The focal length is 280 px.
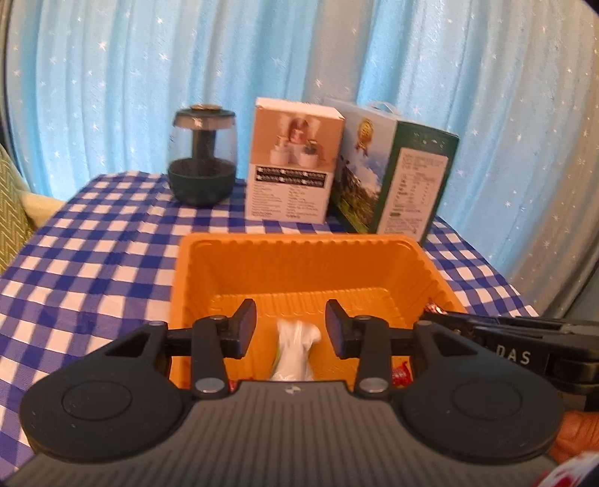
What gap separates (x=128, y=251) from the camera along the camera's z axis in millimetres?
329

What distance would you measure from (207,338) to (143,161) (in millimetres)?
844

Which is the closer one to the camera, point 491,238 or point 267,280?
point 267,280

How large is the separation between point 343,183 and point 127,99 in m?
0.680

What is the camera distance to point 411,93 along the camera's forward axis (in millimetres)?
567

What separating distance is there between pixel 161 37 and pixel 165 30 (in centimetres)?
2.2

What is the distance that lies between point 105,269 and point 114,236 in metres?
0.078

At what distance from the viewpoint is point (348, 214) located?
1.509ft

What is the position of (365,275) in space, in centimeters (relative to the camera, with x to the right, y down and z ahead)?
(9.1, 4.7, 33.1)

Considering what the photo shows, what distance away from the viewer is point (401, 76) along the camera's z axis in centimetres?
55.6

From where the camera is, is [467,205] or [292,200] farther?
[467,205]

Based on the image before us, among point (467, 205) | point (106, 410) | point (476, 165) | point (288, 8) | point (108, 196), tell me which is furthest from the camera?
point (467, 205)

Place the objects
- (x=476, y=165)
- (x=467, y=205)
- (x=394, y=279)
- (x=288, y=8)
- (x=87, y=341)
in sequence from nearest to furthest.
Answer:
(x=87, y=341) → (x=394, y=279) → (x=288, y=8) → (x=476, y=165) → (x=467, y=205)

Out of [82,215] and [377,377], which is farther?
[82,215]

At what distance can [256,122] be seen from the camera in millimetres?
380

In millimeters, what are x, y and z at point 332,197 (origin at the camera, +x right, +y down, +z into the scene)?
(76, -74, 519)

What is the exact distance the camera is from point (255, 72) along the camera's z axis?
626 mm

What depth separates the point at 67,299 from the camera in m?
0.239

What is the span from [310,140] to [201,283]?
26.0cm

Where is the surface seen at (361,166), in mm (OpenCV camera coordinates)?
(107, -108, 409)

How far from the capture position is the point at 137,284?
0.286 metres

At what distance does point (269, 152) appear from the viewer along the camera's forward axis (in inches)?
15.92

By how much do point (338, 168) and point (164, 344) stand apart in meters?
0.455
